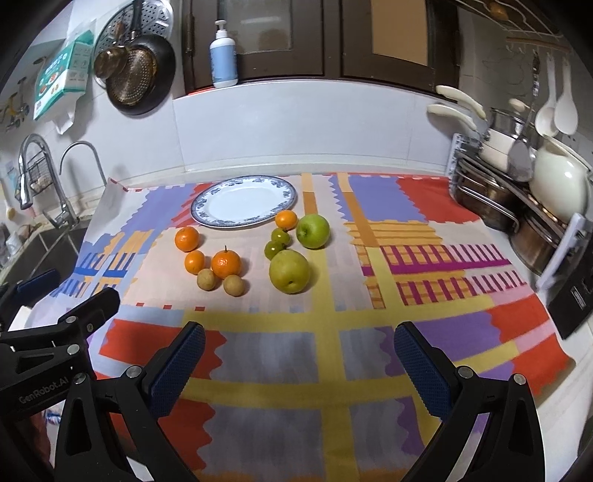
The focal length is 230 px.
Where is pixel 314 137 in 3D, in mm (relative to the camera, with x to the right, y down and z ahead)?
(34, -278, 490)

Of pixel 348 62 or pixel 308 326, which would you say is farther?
pixel 348 62

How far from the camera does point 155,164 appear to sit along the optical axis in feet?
1.663

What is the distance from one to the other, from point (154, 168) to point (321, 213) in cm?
48.7

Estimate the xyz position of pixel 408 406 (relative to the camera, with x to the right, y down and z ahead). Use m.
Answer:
(0.102, 0.141, 0.161)

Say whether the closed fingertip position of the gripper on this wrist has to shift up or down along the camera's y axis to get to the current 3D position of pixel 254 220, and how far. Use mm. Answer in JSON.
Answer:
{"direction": "up", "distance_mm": 96}

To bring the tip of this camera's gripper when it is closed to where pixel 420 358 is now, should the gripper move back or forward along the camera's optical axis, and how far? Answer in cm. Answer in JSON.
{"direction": "back", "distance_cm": 5.4}

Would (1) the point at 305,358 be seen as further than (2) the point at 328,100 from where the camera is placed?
No

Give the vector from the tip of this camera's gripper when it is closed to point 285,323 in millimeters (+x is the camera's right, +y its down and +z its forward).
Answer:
(-17, 39, 114)

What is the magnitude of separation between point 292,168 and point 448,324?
466 millimetres

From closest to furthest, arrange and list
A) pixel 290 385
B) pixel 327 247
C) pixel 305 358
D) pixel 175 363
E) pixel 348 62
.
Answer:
pixel 175 363, pixel 290 385, pixel 305 358, pixel 327 247, pixel 348 62

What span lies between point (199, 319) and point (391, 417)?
9.11 inches

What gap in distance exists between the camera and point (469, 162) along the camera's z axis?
1.305ft

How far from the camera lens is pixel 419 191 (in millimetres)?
497

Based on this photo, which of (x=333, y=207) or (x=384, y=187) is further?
(x=384, y=187)

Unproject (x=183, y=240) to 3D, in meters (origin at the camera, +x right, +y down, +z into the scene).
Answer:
(-0.182, -0.022, 0.325)

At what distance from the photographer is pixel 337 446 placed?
139 mm

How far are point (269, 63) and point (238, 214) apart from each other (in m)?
0.397

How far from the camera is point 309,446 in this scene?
0.462ft

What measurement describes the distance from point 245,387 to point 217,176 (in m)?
0.501

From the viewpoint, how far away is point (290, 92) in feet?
1.363

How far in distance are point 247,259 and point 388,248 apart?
0.708 ft

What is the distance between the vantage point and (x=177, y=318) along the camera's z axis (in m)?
0.245

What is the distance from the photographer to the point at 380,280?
0.290m

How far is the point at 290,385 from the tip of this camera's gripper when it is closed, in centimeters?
10.4

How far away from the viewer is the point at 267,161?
1.730ft

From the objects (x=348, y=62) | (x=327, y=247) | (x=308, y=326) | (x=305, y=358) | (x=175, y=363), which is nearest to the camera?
(x=175, y=363)
